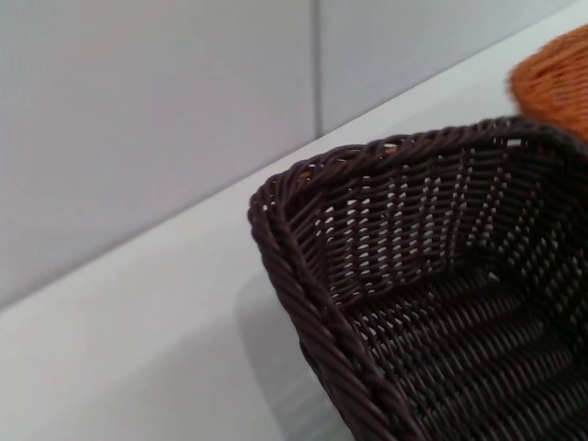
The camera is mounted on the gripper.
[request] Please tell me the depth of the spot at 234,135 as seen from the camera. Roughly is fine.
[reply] 50 cm.
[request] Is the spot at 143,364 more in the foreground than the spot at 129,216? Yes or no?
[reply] Yes.
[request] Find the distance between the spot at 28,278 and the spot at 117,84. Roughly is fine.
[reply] 18 cm.
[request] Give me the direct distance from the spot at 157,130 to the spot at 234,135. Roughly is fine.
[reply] 8 cm.
